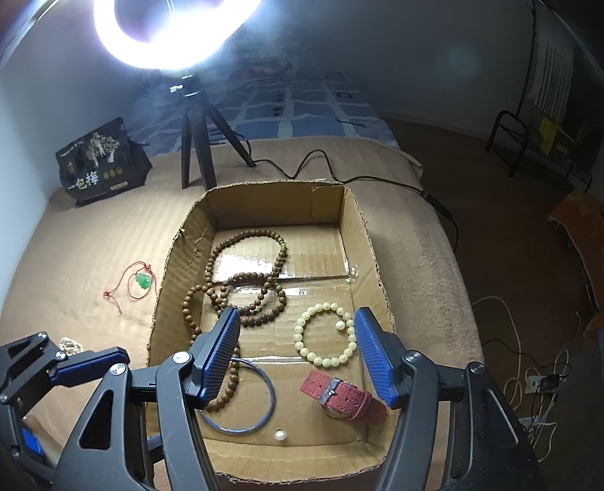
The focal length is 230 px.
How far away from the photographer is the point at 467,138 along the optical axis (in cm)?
122.4

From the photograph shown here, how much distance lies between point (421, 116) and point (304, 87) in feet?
3.413

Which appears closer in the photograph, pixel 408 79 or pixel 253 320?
pixel 253 320

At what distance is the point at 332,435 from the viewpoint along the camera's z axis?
0.145m

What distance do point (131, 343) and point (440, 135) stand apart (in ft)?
5.794

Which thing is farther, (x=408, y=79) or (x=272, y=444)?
(x=408, y=79)

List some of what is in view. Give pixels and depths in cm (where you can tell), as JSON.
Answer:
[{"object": "tripod", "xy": [196, 125], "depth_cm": 24.7}, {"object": "red cord", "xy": [142, 281]}, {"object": "cardboard box", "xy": [372, 242]}, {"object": "tan blanket", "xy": [87, 242]}]

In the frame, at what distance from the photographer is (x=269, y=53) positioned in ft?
2.284

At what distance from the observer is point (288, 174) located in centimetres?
36.0

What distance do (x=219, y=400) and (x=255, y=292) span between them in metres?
0.113

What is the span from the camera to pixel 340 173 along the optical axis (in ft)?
1.170

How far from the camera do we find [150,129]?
628mm

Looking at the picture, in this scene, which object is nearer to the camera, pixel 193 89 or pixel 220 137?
pixel 193 89

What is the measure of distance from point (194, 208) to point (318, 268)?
0.486ft

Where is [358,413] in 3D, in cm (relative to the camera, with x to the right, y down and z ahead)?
(3.7, 9.8, 11.2)

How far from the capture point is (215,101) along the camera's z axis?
0.723 m

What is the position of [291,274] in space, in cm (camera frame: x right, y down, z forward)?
(-0.6, 2.4, 24.0)

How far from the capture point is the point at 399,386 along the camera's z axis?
63 millimetres
